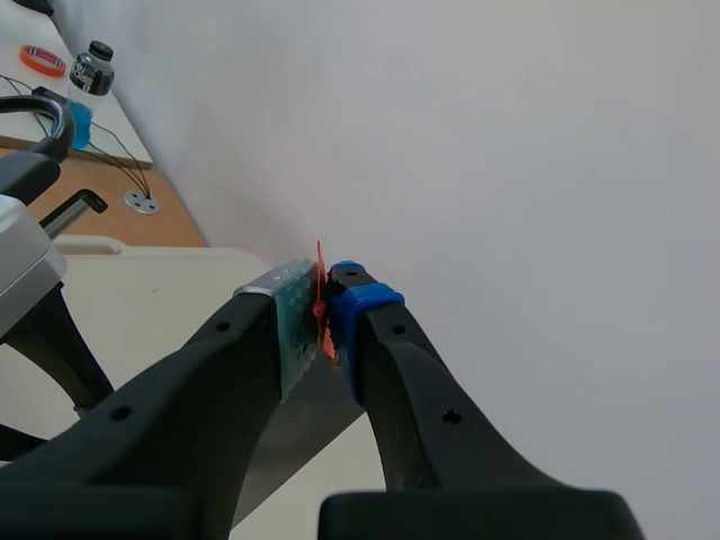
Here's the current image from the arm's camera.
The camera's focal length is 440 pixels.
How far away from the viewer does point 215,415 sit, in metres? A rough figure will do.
Around 0.08 m.

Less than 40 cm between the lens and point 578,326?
No.

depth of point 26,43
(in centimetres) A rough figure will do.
Close to 107 cm.

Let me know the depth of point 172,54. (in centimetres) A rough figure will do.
About 102 cm.

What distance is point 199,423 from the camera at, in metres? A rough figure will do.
0.07 m from the camera.

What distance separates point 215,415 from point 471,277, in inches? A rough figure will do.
The distance is about 23 in.

